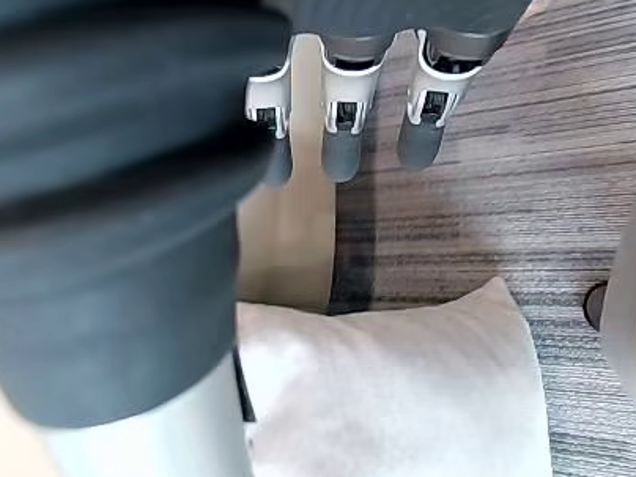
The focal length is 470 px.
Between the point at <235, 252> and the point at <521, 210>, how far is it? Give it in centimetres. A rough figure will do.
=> About 57 cm.
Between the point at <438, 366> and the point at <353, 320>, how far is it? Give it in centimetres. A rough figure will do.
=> About 9 cm.
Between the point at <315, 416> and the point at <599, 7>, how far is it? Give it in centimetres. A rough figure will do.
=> About 56 cm.
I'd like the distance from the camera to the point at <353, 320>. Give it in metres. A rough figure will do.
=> About 0.36 m.
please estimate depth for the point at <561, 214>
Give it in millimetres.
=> About 559 mm.
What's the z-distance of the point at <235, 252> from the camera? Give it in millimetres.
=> About 71 mm.
